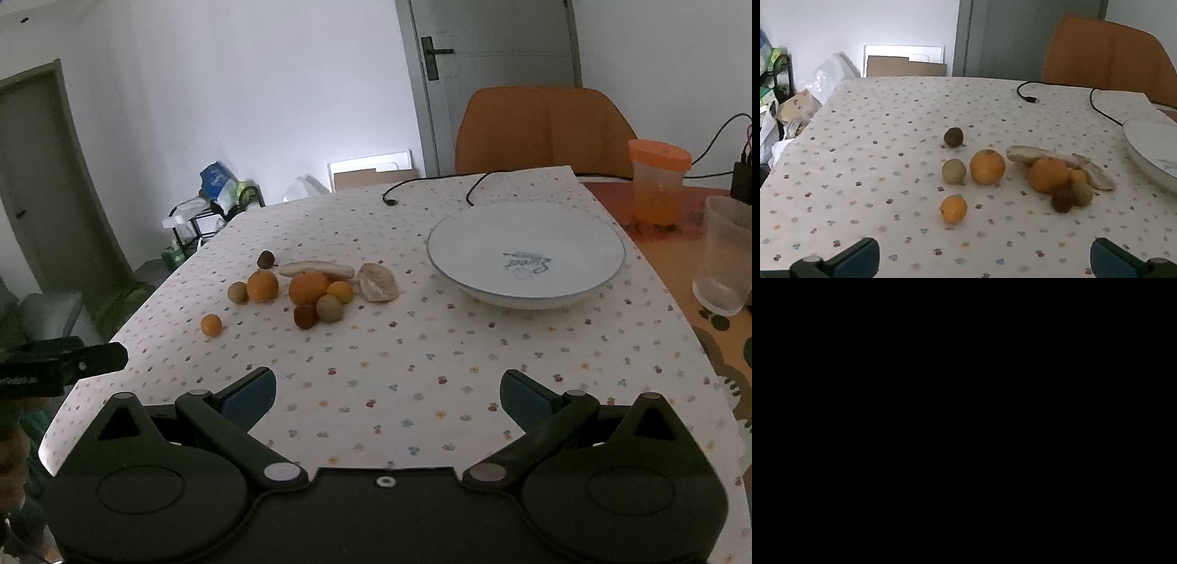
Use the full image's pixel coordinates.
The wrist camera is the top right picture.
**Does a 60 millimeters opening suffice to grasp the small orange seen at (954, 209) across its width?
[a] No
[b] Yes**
[b] Yes

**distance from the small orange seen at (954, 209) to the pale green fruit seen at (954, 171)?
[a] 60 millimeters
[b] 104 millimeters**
[a] 60 millimeters

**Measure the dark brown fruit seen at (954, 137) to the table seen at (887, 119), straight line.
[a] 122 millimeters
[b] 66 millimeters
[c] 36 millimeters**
[a] 122 millimeters

